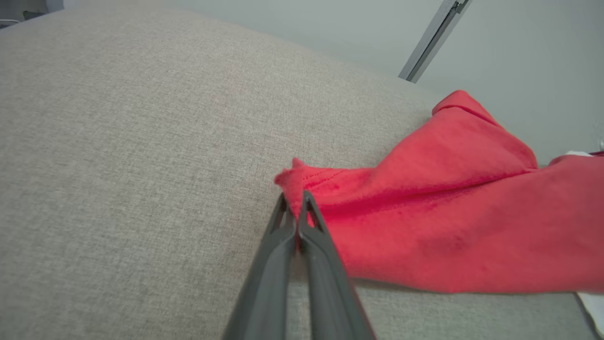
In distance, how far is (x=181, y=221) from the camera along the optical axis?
119 mm

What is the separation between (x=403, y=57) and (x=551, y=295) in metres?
0.62

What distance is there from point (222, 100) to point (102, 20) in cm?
20.7

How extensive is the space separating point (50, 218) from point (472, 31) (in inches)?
32.14

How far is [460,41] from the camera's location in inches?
23.31

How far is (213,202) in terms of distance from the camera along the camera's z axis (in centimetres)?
13.0

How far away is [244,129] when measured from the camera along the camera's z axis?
17.1 centimetres

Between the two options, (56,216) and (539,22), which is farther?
(539,22)

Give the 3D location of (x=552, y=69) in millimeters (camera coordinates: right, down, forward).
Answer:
(713, -277, 616)

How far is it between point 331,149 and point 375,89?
155 mm

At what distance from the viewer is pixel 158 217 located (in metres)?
0.12

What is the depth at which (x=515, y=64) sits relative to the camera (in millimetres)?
618

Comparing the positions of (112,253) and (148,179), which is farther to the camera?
(148,179)

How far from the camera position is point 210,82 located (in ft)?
0.66

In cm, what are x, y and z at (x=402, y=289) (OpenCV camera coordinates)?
(5.8, 7.1, 13.2)

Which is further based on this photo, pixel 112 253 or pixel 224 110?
pixel 224 110

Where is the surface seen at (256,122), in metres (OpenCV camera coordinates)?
(-0.035, -0.034, 0.179)

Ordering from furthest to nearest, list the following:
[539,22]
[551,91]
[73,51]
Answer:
[551,91]
[539,22]
[73,51]

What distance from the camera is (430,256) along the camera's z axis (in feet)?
0.44

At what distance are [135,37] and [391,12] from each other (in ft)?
1.83

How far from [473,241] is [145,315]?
0.18 metres

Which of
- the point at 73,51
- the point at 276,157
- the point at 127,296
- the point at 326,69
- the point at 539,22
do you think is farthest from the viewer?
the point at 539,22

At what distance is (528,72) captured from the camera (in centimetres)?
63.0
